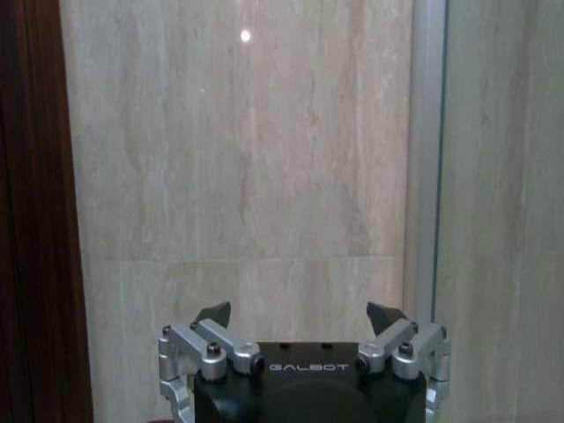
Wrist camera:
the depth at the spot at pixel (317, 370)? That's 12.6 centimeters.
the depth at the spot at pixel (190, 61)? That's 41.4 centimeters.
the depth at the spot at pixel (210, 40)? That's 41.2 centimeters.
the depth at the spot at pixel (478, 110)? That's 42.7 centimeters.
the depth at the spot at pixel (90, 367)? That's 45.3 centimeters.
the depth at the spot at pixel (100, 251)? That's 43.7 centimeters.
